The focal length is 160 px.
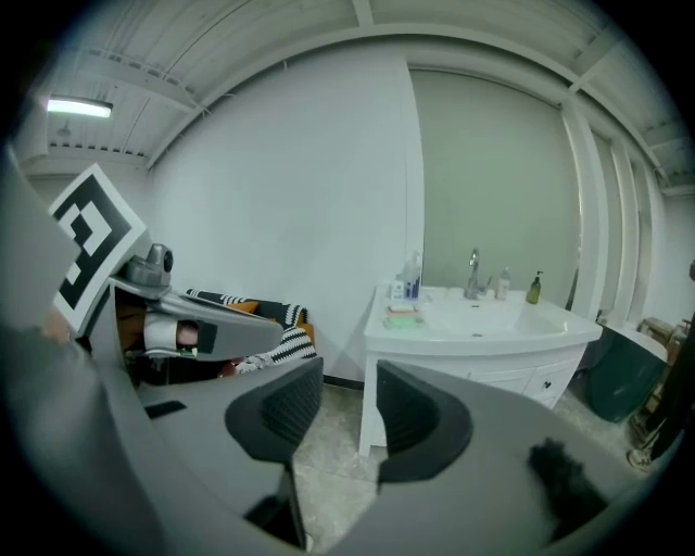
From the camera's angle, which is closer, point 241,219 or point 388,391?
point 388,391

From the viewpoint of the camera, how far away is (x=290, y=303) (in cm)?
107.1

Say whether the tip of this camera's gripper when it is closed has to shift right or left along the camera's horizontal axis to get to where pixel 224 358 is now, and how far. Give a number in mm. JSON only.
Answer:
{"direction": "left", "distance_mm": 71}

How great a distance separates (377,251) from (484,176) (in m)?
0.908

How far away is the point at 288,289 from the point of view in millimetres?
1056

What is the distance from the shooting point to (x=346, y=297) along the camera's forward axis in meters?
0.960

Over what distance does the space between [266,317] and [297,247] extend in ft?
1.675

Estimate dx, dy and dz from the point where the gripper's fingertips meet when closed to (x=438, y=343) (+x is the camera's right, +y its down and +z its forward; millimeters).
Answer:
(239, 111, 268)

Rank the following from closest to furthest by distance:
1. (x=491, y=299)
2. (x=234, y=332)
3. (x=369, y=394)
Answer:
1. (x=234, y=332)
2. (x=369, y=394)
3. (x=491, y=299)

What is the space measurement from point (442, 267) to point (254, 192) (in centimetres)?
139.2

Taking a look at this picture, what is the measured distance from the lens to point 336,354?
1051 mm

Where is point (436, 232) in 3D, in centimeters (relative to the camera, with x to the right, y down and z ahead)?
(54.6, -29.4, 92.2)

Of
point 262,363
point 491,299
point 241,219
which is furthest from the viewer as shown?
point 241,219

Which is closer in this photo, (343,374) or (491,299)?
(491,299)

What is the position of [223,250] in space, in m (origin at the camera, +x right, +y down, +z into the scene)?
(-1.052, -0.252, 1.168)

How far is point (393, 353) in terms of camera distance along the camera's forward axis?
434 millimetres

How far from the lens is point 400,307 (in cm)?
62.8

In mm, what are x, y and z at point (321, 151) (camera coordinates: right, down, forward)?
(-161, -793, 846)

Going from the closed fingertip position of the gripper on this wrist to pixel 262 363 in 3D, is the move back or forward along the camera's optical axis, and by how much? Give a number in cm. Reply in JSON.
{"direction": "forward", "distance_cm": 47.9}

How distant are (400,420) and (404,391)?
2.2 centimetres

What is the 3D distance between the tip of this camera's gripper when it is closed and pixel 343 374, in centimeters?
113.9

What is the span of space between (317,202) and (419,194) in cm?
57.8

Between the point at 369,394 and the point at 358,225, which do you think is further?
the point at 358,225

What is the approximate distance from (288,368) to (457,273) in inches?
44.23

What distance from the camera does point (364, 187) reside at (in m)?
0.830

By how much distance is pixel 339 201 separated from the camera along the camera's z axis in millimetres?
877

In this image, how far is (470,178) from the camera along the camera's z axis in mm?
802
